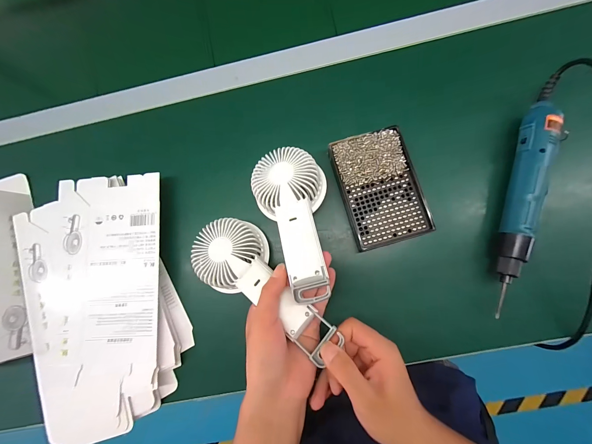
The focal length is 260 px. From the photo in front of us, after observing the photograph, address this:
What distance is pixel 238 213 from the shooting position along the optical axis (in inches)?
14.66

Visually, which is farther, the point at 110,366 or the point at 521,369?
the point at 521,369

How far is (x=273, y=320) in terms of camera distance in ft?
0.820

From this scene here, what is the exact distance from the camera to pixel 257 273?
28.1 centimetres

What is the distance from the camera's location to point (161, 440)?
3.457 ft

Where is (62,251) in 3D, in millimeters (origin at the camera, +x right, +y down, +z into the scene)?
(-296, 37, 326)

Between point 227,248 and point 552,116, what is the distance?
1.282 ft

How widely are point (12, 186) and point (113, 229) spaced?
177 mm

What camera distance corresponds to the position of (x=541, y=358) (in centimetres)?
103.3

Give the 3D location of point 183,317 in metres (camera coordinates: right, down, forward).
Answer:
(-0.145, 0.122, 0.330)

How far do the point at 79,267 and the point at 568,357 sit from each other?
5.138 ft

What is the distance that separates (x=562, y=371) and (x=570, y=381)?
0.117ft

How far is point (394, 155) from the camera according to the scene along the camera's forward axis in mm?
315

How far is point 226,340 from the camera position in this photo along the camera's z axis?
1.112 ft

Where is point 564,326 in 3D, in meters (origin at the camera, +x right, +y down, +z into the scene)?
(0.303, 0.118, 0.290)

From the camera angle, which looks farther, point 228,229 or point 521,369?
point 521,369

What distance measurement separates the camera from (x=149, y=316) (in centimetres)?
30.5

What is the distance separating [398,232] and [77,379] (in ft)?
1.373

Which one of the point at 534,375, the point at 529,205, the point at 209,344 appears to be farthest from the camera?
the point at 534,375

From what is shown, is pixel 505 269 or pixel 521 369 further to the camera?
pixel 521 369

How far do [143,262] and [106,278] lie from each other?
0.050 m

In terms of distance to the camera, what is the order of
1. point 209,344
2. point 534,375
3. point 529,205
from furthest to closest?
point 534,375, point 209,344, point 529,205

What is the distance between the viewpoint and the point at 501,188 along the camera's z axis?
1.025 feet
